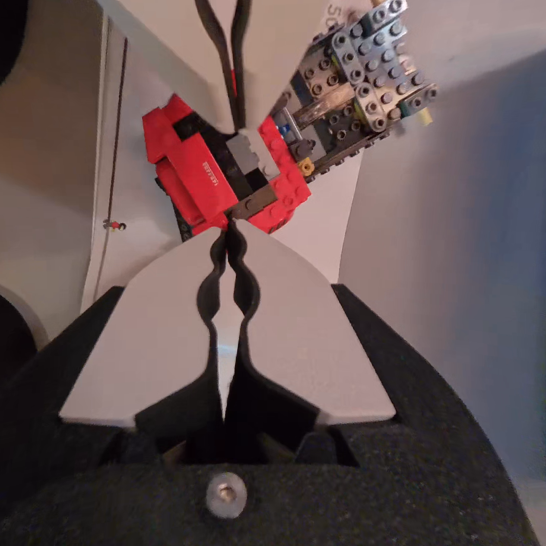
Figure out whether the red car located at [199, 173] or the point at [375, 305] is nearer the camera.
the red car located at [199, 173]
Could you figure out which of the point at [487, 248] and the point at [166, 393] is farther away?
the point at [487, 248]
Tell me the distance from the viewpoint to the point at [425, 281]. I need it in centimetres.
about 20.4 cm
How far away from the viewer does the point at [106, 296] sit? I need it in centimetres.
about 8.8 cm
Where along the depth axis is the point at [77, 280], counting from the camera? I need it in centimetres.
about 16.8 cm
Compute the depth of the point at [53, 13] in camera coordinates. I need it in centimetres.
about 13.8 cm
